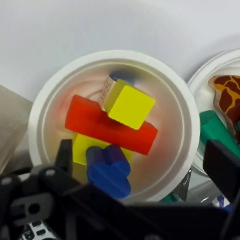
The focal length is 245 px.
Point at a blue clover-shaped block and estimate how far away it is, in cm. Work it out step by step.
Pixel: (109, 176)
Edge pixels: (86, 173), (129, 171)
Apparent size = √((129 - 86)² + (173 - 171)²) = 43 px
True size ≈ 3.6 cm
Depth = focal length · true size / apparent size = 245 · 3.6 / 43 = 20.5 cm
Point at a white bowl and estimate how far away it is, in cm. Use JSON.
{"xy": [191, 126], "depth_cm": 22.0}
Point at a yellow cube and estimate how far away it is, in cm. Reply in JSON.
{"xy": [132, 107], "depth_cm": 20.2}
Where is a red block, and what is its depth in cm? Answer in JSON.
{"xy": [76, 114], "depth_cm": 23.0}
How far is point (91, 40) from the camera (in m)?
0.26
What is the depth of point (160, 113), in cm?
25.1
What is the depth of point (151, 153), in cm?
25.9
